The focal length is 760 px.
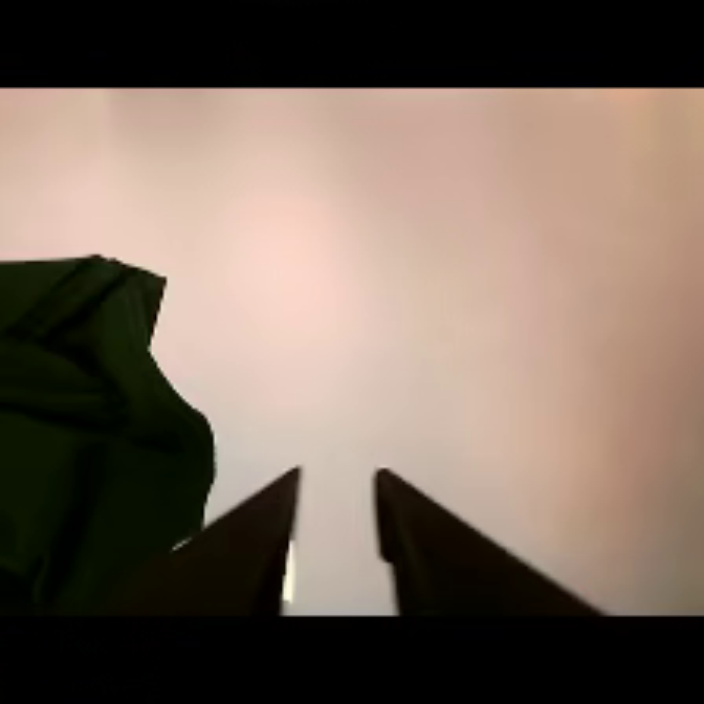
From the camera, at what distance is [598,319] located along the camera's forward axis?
468mm

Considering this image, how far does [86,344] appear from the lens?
0.436 meters

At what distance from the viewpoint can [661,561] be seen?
0.455m

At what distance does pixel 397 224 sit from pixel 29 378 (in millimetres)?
236

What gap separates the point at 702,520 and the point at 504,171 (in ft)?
0.811

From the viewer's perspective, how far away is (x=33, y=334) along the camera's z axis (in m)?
0.433

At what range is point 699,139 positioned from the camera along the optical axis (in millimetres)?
488

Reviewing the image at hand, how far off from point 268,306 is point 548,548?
0.724 ft

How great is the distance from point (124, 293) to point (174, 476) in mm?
110

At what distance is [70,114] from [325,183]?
15.8 cm

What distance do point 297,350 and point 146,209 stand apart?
0.124 meters

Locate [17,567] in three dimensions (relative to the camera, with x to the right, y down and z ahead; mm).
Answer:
(-173, 113, 421)

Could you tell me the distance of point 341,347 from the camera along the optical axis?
454 mm

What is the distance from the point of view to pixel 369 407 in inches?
17.76

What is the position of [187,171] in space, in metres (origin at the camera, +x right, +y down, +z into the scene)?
(-0.086, -0.117, 0.458)

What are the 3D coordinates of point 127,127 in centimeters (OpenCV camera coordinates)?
(-12.2, -14.4, 45.7)

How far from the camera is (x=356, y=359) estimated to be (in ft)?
1.490

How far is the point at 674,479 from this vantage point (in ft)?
1.514
